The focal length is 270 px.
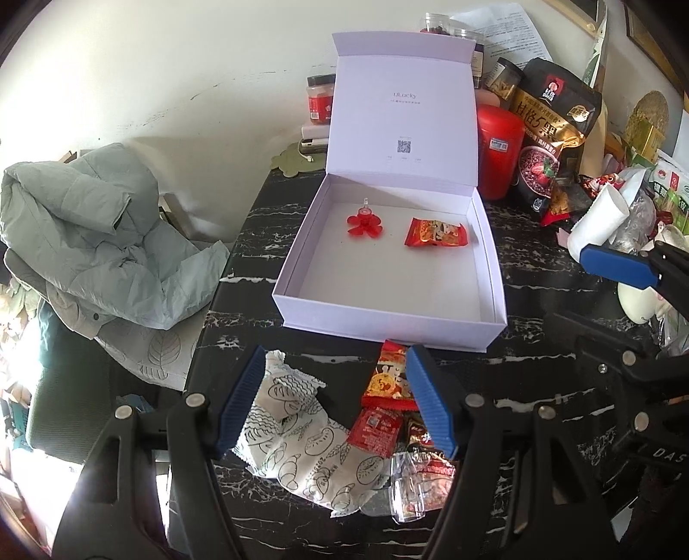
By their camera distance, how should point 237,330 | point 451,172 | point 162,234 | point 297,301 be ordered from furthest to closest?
point 162,234 → point 451,172 → point 237,330 → point 297,301

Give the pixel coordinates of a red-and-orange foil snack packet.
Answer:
[436, 232]

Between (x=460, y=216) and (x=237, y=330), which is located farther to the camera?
(x=460, y=216)

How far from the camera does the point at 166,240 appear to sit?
69.8cm

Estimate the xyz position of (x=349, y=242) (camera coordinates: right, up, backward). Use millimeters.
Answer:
(17, 46, -353)

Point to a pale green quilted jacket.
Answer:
(86,232)

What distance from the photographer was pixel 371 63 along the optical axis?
0.324 meters

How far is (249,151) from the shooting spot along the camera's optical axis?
0.602 meters

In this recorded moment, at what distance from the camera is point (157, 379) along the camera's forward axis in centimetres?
53.7

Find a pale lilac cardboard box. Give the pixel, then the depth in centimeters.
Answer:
(389,320), 23.0 centimeters

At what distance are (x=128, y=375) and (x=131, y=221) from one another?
0.529 meters

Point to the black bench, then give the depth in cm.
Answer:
(258, 224), 40.3 cm

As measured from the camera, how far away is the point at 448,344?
245 mm

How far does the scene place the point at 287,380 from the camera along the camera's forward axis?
0.193 m

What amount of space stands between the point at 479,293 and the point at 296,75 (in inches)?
21.45

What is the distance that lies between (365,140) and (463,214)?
18.5 centimetres

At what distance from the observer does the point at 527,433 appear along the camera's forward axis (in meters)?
0.055

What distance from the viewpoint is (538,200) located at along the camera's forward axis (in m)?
0.342

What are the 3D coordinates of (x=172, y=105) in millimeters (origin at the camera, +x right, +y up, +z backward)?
(-424, 441, -480)

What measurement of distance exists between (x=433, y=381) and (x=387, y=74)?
16.93 inches
